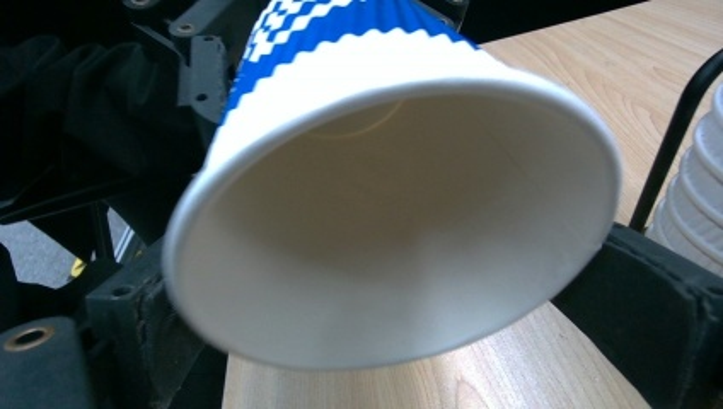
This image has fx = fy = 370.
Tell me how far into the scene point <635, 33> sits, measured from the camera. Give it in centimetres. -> 42.1
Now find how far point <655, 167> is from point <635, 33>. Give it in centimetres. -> 36.5
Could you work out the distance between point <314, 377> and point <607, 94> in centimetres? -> 35.6
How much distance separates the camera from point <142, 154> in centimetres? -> 33.7
